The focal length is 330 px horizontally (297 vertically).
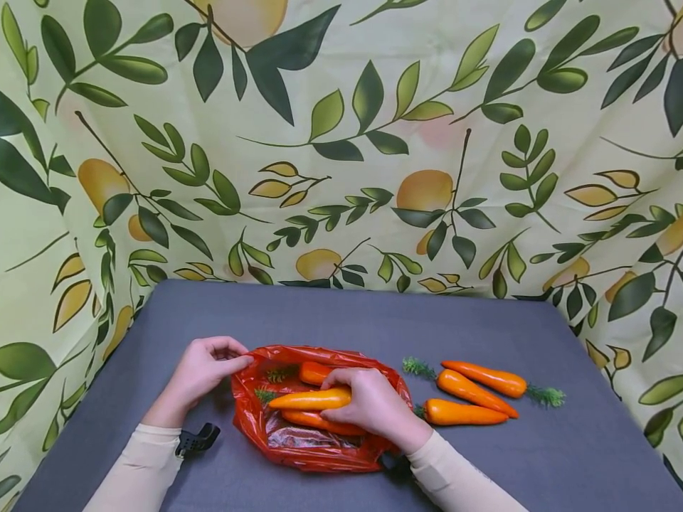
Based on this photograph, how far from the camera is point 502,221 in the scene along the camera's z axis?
70.6 cm

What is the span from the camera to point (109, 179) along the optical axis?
57.3cm

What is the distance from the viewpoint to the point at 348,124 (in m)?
0.521

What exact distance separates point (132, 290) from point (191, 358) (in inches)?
9.78

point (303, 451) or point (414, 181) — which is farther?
point (414, 181)

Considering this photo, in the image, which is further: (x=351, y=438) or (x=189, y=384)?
(x=351, y=438)

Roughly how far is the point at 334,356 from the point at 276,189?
1.152 ft

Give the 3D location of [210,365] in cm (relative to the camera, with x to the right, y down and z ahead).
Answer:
(-20.3, 18.7, 49.5)

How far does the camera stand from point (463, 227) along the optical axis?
708mm

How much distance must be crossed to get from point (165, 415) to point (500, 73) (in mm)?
705

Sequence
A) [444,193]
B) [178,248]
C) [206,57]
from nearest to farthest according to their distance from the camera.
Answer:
[206,57], [444,193], [178,248]

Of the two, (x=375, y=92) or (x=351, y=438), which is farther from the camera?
(x=351, y=438)

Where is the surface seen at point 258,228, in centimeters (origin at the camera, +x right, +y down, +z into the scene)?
(-17.6, -6.6, 68.8)

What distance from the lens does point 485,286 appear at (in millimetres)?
867

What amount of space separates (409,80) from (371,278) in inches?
19.18

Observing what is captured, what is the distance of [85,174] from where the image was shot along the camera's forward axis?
1.707 feet

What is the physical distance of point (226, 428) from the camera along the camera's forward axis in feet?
1.789

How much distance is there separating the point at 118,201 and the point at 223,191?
0.679ft

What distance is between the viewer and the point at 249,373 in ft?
1.813

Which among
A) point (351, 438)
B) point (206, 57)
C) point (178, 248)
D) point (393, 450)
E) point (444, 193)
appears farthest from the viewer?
point (178, 248)

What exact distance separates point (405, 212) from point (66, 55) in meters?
0.599

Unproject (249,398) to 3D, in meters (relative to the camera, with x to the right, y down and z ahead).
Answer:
(-0.147, 0.252, 0.516)

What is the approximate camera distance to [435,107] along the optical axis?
0.505 metres
